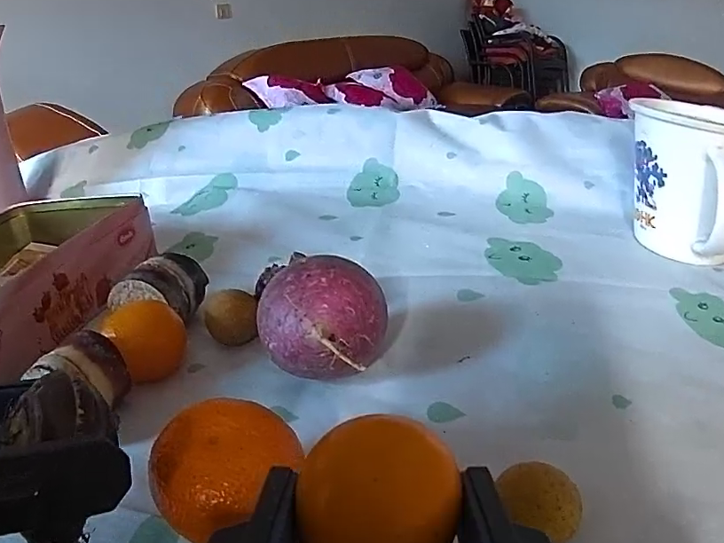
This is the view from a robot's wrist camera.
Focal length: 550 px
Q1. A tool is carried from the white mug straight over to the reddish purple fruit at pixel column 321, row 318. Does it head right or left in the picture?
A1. left

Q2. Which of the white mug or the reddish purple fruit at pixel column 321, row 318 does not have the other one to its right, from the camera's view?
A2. the white mug

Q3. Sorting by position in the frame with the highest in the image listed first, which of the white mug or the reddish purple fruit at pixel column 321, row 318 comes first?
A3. the white mug

